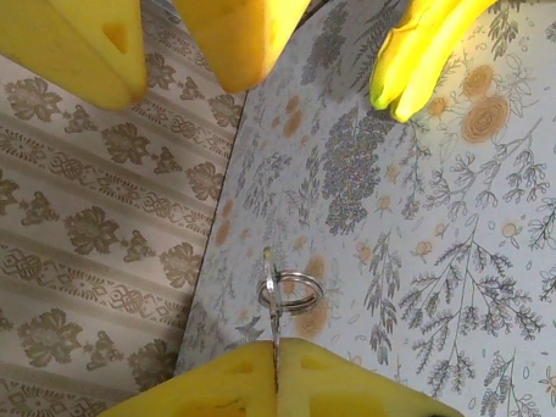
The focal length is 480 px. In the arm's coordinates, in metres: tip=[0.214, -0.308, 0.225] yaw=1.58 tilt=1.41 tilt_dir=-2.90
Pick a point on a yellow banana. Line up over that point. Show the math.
Yellow banana: pixel (461, 1)
Going straight down, the gripper lands: right of the image
Error right in the image ≈ 0.043 m, ignoring height (the point only appears left of the landing spot because of the viewpoint)
Error up in the image ≈ 0.338 m
Image right, in the arm's axes = (cos(yaw), sin(yaw)) = (cos(1.58), sin(1.58)) = (-0.009, 1.000)
Image up, in the arm's axes = (-sin(yaw), cos(yaw)) = (-1.000, -0.009)
Move = error right × image right + error up × image up = 0.043 × (-0.009, 1.000) + 0.338 × (-1.000, -0.009) = (-0.338, 0.040) m
Target = tip + move = (0.214, -0.308) + (-0.338, 0.040) = (-0.124, -0.268) m
Length of the move = √((-0.338)² + 0.040²) = 0.340 m
Already lined up (within 0.02 m)? 0.340 ≥ 0.02, so no
